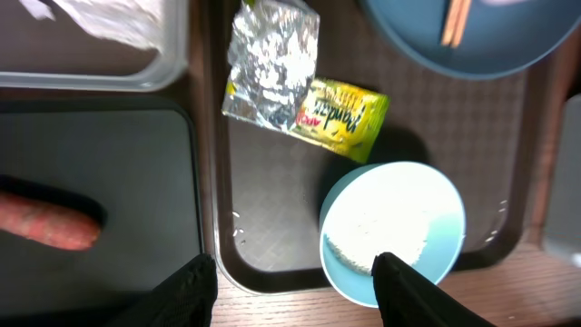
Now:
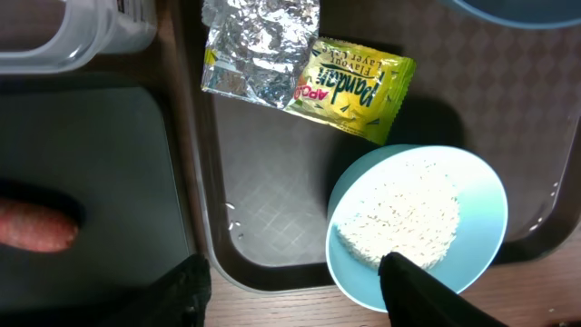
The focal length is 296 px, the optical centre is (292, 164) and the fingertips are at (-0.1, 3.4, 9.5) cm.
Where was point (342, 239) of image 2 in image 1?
[331, 246]
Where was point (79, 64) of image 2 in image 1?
[156, 88]
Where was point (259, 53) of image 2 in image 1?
[268, 87]
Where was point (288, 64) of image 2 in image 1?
[290, 97]
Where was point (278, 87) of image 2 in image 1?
[281, 115]
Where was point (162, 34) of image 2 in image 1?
[191, 70]
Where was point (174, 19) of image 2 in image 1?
[205, 59]
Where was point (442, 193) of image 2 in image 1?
[413, 206]
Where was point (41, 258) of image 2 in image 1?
[64, 259]
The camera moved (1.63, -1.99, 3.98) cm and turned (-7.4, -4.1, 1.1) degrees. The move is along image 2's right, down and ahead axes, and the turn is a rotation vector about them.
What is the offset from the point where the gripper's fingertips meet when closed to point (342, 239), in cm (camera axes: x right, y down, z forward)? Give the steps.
Same point in image 1: (331, 246)
Lens distortion: small
Corrected for the turn = (331, 246) rotated by (7.4, 4.1, -1.1) degrees = (353, 206)
Shift in y = 206 − 239 = -33 px
Pixels from centre = 206 − 164 = 42 px
Depth = (focal length × move down − pixels from centre × move ahead) / shift = (296 × (-1.99) − 42 × 3.98) / (-33) = (-589.04 − 167.16) / (-33) = -756.2 / (-33) = 22.9 cm
Right of the camera = (x − centre x) × depth / focal length = (342 − 292) × 22.9 / 296 = 3.9 cm
Down from the camera = (y − centre y) × depth / focal length = (239 − 164) × 22.9 / 296 = 5.8 cm
Offset = (right, down, depth) − fingertips = (3.9, 5.8, 22.9) − (-0.1, 3.4, 9.5) = (4.0, 2.4, 13.4) cm
Is that point where the fingertips would close? no
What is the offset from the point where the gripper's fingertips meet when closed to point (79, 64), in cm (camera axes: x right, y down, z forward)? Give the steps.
Same point in image 1: (156, 88)
Lens distortion: small
Corrected for the turn = (156, 88) rotated by (7.4, 4.1, -1.1) degrees = (174, 51)
Shift in x = 174 − 79 = 95 px
Pixels from centre = 174 − 292 = -118 px
Depth = (focal length × move right − pixels from centre × move ahead) / shift = (296 × 1.63 − (-118) × 3.98) / 95 = (482.48 − (-469.64)) / 95 = 952.12 / 95 = 10.0 cm
Right of the camera = (x − centre x) × depth / focal length = (79 − 292) × 10.0 / 296 = -7.2 cm
Down from the camera = (y − centre y) × depth / focal length = (64 − 164) × 10.0 / 296 = -3.4 cm
Offset = (right, down, depth) − fingertips = (-7.2, -3.4, 10.0) − (-0.1, 3.4, 9.5) = (-7.1, -6.8, 0.5) cm
Is that point where the fingertips would close? no
